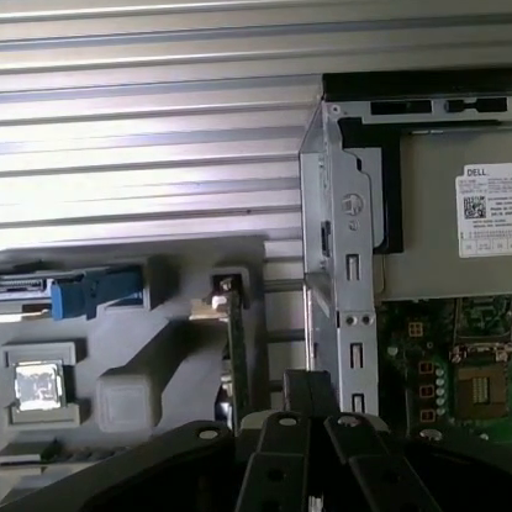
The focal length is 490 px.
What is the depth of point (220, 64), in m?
0.377
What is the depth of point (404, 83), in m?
0.212
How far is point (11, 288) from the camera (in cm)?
22.7
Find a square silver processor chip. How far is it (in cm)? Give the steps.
Pixel: (37, 380)
Endpoints: (15, 386), (62, 386)
Size in the image = 62 - 15 = 47 px
Real size ≈ 3.5 cm
Distance = focal length * real size / size in the image = 490 * 3.5 / 47 = 36.5 cm
